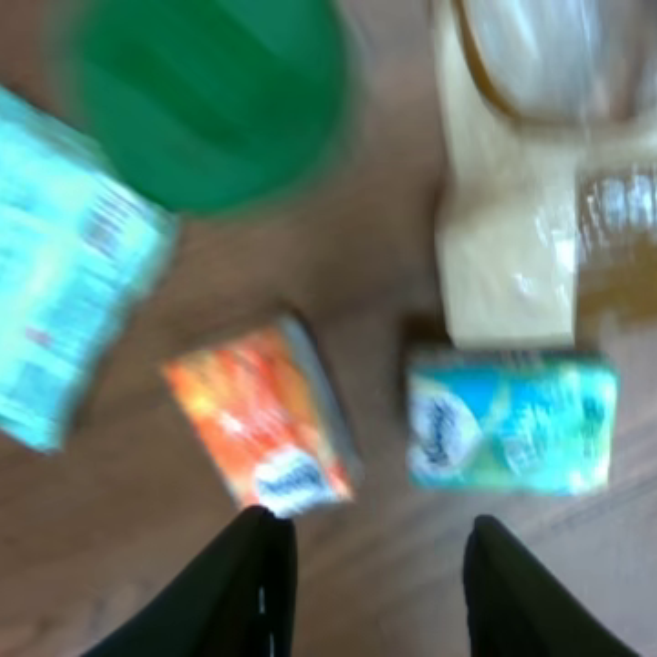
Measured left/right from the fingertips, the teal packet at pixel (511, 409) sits 0.049 meters right.
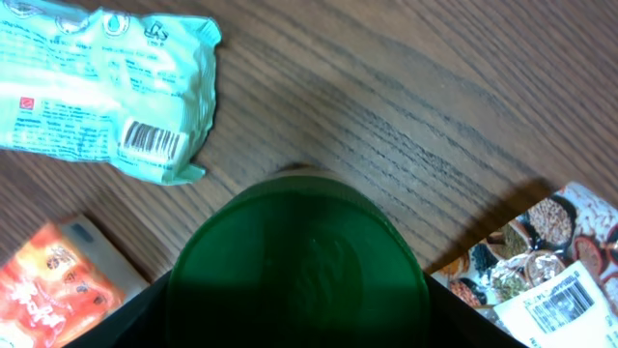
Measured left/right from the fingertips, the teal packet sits 0.084 meters left.
